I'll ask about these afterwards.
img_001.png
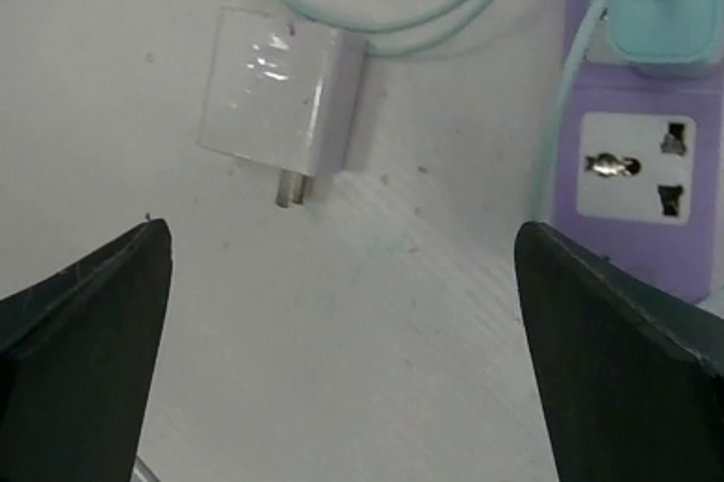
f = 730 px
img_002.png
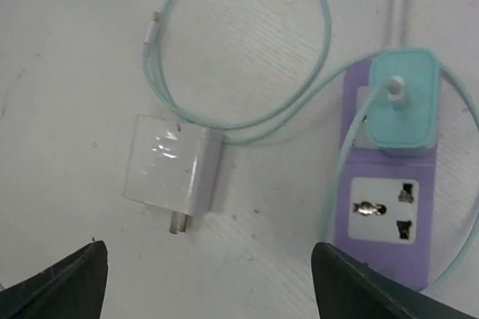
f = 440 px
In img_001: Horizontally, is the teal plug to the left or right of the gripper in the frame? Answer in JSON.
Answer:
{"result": "right"}
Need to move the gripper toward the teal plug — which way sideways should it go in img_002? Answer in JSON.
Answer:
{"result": "right"}
